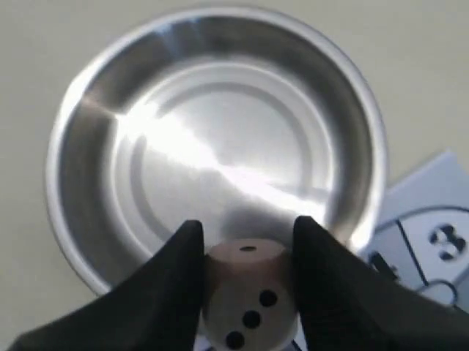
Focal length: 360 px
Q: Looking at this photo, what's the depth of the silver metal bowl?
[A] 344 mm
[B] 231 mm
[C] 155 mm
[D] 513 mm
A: [B] 231 mm
